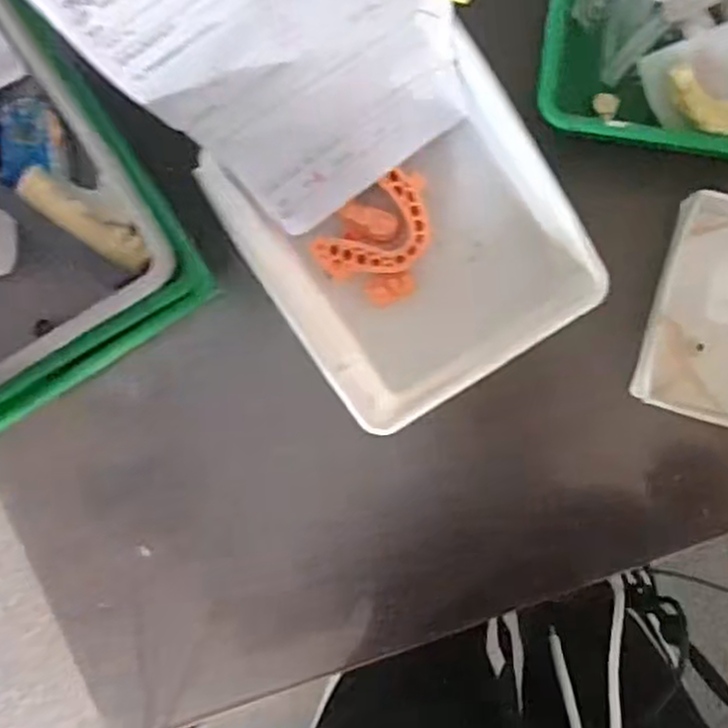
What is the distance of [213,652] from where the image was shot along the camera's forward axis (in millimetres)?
529

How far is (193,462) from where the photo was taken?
1.746 ft

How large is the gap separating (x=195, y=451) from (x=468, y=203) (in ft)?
0.817

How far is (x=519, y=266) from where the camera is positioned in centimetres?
45.1

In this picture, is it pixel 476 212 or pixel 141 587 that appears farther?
pixel 141 587

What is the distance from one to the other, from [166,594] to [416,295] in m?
0.267

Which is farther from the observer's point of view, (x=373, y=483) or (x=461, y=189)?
(x=373, y=483)

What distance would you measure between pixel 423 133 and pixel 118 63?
0.173 meters

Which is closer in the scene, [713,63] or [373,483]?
[713,63]

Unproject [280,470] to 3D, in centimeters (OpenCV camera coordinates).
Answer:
(-5.3, 7.8, 54.4)

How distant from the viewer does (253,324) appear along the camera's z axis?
20.40 inches

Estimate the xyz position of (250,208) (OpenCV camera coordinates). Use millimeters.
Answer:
(-55, -83, 432)

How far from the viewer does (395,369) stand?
463mm

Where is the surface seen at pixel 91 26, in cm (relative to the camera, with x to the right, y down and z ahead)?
(-9.4, -12.2, 30.8)

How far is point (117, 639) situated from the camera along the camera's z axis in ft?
1.695

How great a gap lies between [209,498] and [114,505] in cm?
5.8

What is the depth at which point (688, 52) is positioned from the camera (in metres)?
0.396

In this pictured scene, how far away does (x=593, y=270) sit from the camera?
38.3cm

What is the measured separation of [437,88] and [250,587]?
35.4 centimetres

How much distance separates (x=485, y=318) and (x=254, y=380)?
0.169 m

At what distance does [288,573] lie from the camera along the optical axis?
1.788 feet
